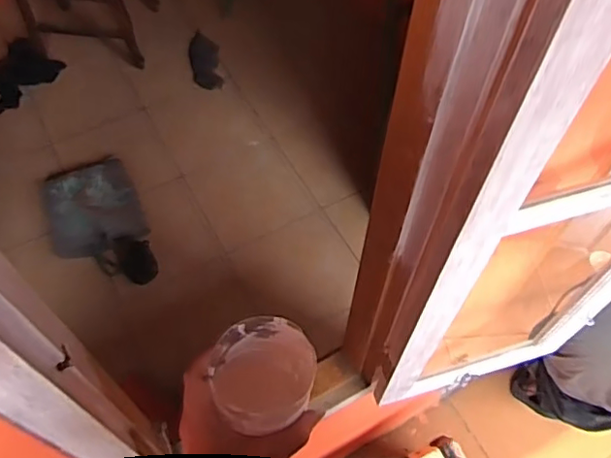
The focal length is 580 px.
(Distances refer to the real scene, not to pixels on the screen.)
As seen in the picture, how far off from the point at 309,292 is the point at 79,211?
0.88 metres

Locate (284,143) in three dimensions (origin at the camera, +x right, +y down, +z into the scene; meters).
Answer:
(-0.084, -0.347, 2.355)

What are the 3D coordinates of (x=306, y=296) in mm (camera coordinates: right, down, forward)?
(5, 248, 2147)

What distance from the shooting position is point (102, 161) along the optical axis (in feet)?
7.20

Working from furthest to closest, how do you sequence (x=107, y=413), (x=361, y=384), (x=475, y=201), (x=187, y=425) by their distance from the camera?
(x=361, y=384)
(x=107, y=413)
(x=475, y=201)
(x=187, y=425)

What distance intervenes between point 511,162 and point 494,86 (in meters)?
0.07

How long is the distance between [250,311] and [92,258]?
0.59m

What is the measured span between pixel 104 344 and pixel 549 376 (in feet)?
4.75

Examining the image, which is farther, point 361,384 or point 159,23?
point 159,23

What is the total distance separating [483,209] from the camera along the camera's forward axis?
545 millimetres

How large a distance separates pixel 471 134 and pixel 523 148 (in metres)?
0.05

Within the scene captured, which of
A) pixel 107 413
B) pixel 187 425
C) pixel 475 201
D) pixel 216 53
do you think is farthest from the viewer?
pixel 216 53

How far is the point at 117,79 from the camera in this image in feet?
8.06

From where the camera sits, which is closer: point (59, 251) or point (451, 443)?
point (451, 443)

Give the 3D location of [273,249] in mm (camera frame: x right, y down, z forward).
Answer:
(-120, 77, 2149)

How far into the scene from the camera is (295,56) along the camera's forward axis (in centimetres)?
242.9

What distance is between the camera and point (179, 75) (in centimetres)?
245.7

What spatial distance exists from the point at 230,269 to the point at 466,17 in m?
1.78

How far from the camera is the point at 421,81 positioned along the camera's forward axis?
51.8cm

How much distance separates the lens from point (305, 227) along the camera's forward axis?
2152mm

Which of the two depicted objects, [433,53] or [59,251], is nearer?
[433,53]

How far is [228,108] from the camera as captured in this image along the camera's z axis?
2367 millimetres

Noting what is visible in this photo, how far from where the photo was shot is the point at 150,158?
2386mm
